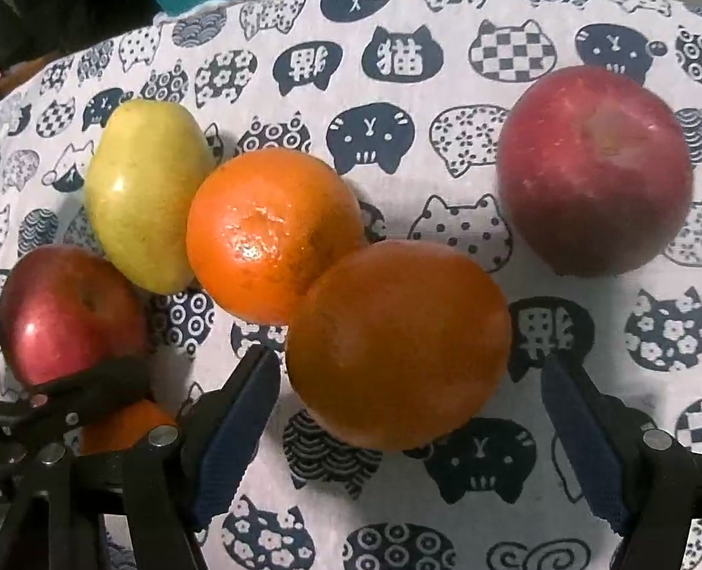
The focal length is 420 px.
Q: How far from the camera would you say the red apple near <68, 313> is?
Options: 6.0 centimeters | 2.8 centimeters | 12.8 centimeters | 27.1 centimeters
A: 12.8 centimeters
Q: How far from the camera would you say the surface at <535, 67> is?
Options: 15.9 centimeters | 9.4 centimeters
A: 15.9 centimeters
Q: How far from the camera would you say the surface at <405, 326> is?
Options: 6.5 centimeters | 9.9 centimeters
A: 9.9 centimeters
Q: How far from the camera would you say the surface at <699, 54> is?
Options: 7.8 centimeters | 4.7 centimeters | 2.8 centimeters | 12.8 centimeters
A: 12.8 centimeters
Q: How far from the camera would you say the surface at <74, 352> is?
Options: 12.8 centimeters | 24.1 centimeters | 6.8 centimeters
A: 12.8 centimeters
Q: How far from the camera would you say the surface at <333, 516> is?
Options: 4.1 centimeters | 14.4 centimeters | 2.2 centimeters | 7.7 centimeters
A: 14.4 centimeters
